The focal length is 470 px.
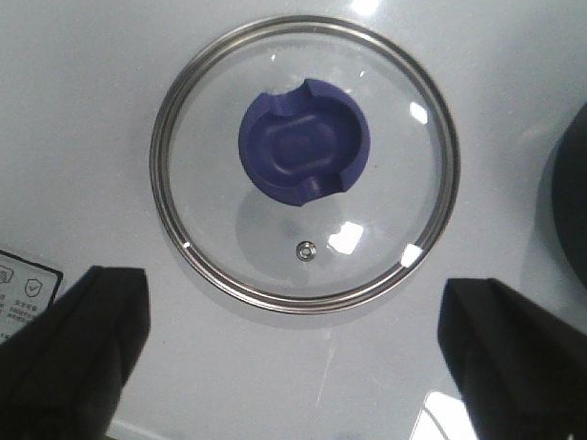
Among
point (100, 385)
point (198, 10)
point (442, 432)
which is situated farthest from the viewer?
point (198, 10)

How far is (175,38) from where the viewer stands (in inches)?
11.06

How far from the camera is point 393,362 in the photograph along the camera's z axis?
0.263m

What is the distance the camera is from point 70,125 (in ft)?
0.913

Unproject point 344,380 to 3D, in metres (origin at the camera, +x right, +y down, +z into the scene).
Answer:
(0.028, 0.088, 0.263)

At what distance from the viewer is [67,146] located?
0.277m

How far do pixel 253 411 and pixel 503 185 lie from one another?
0.620ft

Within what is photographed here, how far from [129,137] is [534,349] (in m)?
0.249

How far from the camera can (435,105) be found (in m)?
0.266

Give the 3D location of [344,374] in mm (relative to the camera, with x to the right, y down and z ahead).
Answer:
(28, 85, 264)

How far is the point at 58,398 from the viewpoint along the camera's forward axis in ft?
0.229

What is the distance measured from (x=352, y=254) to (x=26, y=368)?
0.207 m

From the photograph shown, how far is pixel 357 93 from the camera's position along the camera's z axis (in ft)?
0.898

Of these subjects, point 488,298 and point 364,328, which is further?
point 364,328

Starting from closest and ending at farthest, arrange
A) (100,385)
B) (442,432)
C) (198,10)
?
(100,385) < (442,432) < (198,10)

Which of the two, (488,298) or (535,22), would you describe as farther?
(535,22)

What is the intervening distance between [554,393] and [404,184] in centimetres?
20.3

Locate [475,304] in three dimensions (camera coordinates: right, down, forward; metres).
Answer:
(0.036, 0.017, 0.095)

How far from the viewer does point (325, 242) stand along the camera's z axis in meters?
0.268

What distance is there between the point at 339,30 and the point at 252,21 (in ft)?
0.174

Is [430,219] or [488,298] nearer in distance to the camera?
[488,298]

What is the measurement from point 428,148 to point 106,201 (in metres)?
0.190

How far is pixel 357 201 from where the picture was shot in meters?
0.270
